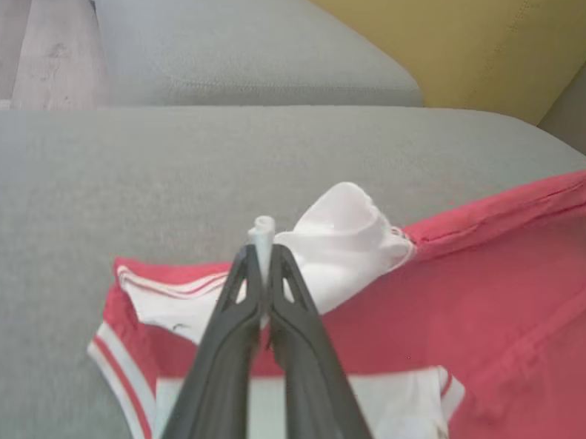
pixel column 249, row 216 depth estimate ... 257mm
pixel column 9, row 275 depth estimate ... 182mm
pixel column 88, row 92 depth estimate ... 1056mm
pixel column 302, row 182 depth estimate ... 305mm
